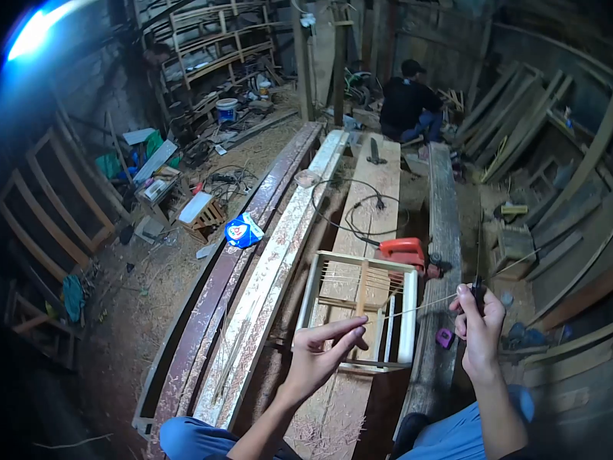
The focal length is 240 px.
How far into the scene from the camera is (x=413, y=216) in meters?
1.643

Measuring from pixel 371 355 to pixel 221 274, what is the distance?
2.038 ft

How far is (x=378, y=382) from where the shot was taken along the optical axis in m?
0.938

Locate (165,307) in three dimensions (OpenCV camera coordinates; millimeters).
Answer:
(-1011, 535, 1393)

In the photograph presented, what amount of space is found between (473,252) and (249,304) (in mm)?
1548

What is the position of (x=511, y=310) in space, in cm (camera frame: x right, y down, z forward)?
(133.5, 53.3, 103.2)

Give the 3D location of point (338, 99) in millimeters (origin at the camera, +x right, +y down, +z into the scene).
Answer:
(335, -1452, 2322)

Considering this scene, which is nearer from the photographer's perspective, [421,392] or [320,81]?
[421,392]

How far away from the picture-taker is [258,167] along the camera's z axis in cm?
232.1

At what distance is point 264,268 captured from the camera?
2.879ft

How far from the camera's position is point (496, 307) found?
0.233m

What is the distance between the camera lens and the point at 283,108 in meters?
3.070

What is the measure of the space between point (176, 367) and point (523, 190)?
2.748m

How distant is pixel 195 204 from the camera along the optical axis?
1.589 meters

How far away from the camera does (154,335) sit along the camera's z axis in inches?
49.11

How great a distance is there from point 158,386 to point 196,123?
320.5 centimetres

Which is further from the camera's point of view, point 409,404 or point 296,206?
point 296,206

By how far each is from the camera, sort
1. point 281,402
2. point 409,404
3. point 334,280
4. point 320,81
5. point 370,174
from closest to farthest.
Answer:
1. point 281,402
2. point 409,404
3. point 334,280
4. point 370,174
5. point 320,81

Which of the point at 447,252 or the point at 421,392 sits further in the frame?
the point at 447,252

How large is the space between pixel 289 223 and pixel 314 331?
2.446ft

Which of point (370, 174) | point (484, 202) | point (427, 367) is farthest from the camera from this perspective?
point (484, 202)

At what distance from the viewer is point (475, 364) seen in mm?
211

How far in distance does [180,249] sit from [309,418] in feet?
5.383
